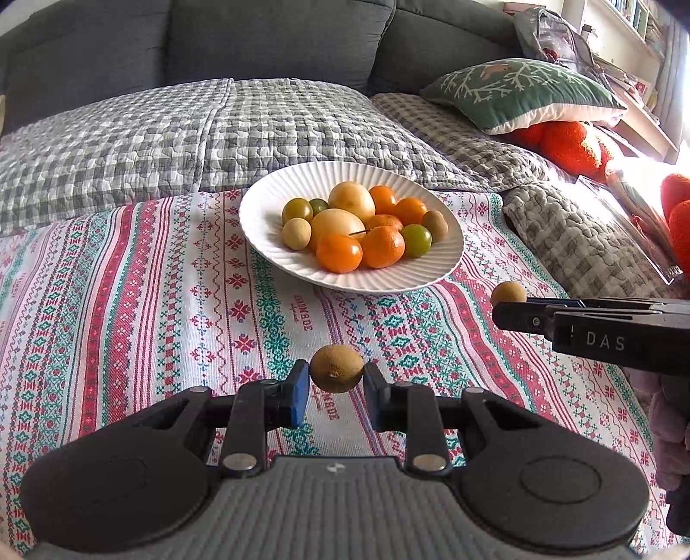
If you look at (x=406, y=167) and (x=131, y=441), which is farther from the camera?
(x=406, y=167)

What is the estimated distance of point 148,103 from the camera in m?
0.471

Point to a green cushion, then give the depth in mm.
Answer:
[522,90], 408 mm

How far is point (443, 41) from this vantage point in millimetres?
657

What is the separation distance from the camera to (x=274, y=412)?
100mm

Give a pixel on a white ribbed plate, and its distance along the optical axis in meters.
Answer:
(268, 202), 0.297 meters

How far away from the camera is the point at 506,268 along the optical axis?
32.0 cm

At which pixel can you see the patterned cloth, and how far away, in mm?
(151, 301), 232 mm

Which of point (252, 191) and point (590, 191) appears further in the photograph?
point (590, 191)

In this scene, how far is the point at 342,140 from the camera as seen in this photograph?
383mm

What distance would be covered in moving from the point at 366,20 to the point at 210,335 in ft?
2.773

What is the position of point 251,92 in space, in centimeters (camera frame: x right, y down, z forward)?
(-17.8, -42.8, 56.6)

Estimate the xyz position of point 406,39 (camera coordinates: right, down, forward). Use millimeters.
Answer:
(192, -694, 652)

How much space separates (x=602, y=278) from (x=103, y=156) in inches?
24.52

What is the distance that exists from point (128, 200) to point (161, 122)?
13.0cm

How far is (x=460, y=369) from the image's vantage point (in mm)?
230

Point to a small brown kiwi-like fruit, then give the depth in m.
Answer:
[337, 368], 0.145 m

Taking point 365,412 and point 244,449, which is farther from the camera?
point 365,412

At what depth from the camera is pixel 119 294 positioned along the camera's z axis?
228mm

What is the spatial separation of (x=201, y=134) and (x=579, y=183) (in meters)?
0.573

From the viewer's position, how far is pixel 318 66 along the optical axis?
65.6 centimetres
